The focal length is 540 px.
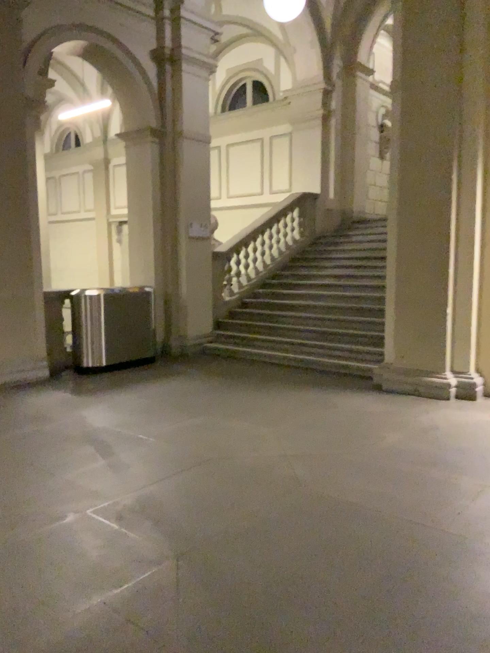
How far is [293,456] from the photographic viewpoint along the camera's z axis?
3.78 meters

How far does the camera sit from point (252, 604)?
7.09 feet

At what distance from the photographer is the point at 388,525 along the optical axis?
2797 millimetres

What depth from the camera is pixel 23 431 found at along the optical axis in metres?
4.34

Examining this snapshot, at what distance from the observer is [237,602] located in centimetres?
218

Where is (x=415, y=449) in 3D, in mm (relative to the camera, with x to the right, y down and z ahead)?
(1232, 928, 3898)

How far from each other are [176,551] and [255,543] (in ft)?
1.24

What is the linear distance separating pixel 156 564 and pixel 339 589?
32.2 inches

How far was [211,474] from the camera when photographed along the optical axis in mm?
3469

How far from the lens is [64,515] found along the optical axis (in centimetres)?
292

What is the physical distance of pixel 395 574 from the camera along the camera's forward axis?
237 cm

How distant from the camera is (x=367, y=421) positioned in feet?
15.0

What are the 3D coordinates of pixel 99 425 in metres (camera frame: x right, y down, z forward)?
(-1.18, 0.87, 4.45)

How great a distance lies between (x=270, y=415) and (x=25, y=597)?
9.00 feet

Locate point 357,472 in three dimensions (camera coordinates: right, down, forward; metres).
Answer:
(0.73, 0.98, 3.50)

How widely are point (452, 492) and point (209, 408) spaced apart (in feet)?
7.63

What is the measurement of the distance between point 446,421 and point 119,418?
2743 millimetres
